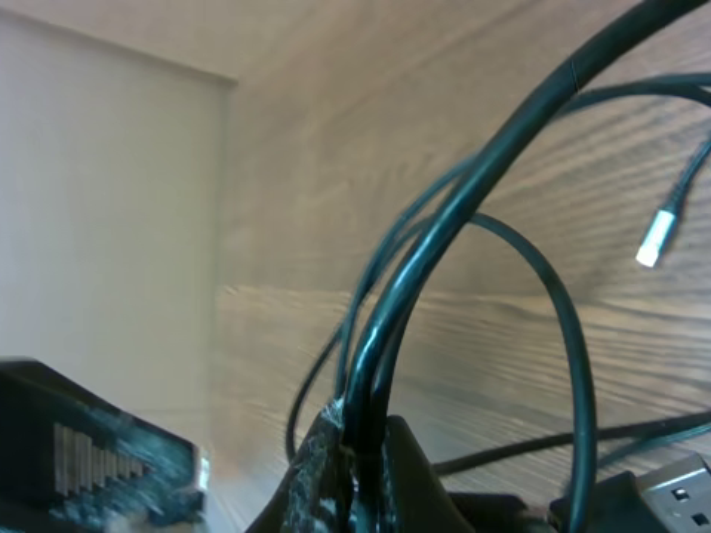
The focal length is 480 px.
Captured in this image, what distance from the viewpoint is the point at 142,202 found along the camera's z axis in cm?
85.1

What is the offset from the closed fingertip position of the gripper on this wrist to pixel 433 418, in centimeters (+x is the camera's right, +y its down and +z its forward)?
(5.9, 8.8, 29.1)

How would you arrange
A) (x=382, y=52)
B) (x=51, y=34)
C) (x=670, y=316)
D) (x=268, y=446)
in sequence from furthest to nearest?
1. (x=51, y=34)
2. (x=268, y=446)
3. (x=382, y=52)
4. (x=670, y=316)

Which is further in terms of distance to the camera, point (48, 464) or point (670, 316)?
point (670, 316)

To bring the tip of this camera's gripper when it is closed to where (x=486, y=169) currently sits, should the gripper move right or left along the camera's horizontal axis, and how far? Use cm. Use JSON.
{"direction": "right", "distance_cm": 1.9}

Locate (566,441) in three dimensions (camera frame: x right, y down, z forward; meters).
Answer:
(0.128, 0.106, 0.285)

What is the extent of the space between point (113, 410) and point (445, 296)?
267 millimetres

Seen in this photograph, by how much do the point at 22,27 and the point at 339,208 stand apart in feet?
2.008

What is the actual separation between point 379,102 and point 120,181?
0.548 m

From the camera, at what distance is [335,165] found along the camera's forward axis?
0.553 meters

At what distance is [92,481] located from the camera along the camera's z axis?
16.9 cm

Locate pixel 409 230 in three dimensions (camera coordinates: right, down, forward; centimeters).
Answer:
(4.9, -3.3, 42.8)

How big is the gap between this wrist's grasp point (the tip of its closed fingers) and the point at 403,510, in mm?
35

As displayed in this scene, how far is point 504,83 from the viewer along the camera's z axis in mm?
347

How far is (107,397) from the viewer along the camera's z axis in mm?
827

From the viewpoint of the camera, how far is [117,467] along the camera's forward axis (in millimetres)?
169

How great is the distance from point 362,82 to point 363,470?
1.623ft

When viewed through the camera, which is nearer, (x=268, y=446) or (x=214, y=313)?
(x=268, y=446)

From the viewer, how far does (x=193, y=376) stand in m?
0.906

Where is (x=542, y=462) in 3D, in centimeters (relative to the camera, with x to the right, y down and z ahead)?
(11.9, 12.4, 29.8)

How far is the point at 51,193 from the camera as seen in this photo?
777 millimetres

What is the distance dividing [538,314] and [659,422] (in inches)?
3.63

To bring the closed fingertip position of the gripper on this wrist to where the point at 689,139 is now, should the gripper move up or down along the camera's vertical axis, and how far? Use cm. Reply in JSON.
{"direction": "up", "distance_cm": 10.0}

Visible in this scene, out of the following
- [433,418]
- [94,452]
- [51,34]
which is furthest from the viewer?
[51,34]

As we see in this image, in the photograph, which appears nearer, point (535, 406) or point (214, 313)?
point (535, 406)

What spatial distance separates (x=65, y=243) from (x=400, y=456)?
0.860 meters

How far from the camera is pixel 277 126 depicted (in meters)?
0.713
